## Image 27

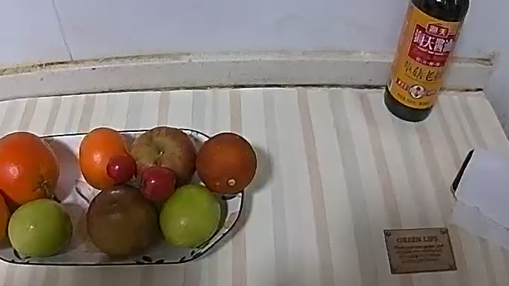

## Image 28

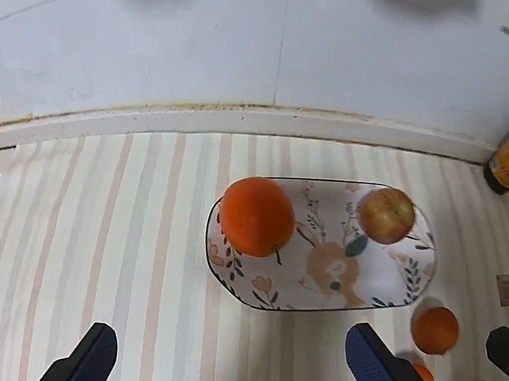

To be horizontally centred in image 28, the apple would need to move left.
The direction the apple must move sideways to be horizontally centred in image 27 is right.
